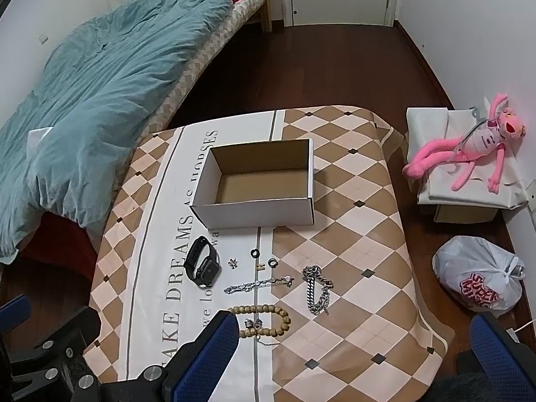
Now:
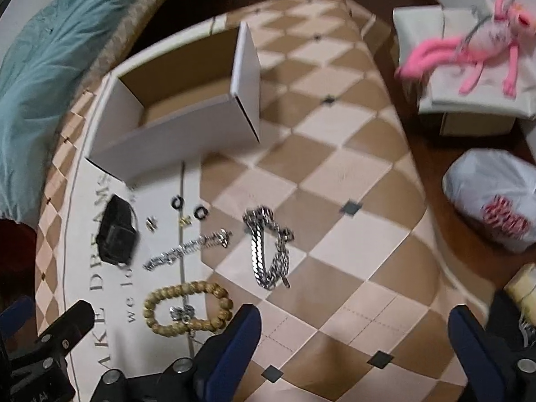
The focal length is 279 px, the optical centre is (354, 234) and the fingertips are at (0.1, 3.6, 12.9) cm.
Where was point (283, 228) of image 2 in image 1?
[327, 280]
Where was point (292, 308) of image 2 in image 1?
[329, 326]
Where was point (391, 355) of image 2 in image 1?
[385, 356]
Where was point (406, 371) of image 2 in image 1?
[393, 367]
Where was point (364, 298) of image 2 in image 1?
[371, 323]
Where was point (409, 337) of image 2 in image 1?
[396, 347]
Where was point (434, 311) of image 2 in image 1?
[411, 334]
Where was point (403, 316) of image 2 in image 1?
[393, 335]
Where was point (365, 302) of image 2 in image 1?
[372, 325]
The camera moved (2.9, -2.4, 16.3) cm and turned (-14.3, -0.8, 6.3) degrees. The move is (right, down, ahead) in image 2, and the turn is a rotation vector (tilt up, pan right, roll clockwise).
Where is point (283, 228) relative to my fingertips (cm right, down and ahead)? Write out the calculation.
In image 1: (327, 280)
Lens distortion: small
With the camera's turn undone = (327, 280) rotated by (14.3, 0.8, -6.3) degrees = (333, 212)
Parallax in x = 333 - 283 = 50 px
Pixels from centre = 333 - 354 = -21 px
Depth = (focal length × move right - pixels from centre × move ahead) / parallax = (279 × 2.9 - (-21) × 16.3) / 50 = (809.1 - (-342.3)) / 50 = 1151.4 / 50 = 23.0 cm
Right of the camera = (x - centre x) × depth / focal length = (283 - 354) × 23.0 / 279 = -5.9 cm
Down from the camera = (y - centre y) × depth / focal length = (228 - 234) × 23.0 / 279 = -0.5 cm
From the fingertips = (right, down, depth) - fingertips = (-5.9, -0.5, 23.0) - (0.1, 3.6, 12.9) = (-6.0, -4.1, 10.1) cm
Would closing now pinch that exact spot? no
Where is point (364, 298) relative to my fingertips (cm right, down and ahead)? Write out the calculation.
In image 1: (371, 323)
Lens distortion: too large to triangulate
Depth by eye ≈ 20.1 cm
Right of the camera = (x - centre x) × depth / focal length = (364 - 354) × 20.1 / 279 = 0.7 cm
Down from the camera = (y - centre y) × depth / focal length = (298 - 234) × 20.1 / 279 = 4.6 cm
From the fingertips = (right, down, depth) - fingertips = (0.7, 4.6, 20.1) - (0.1, 3.6, 12.9) = (0.6, 1.0, 7.2) cm
Would closing now pinch that exact spot? no
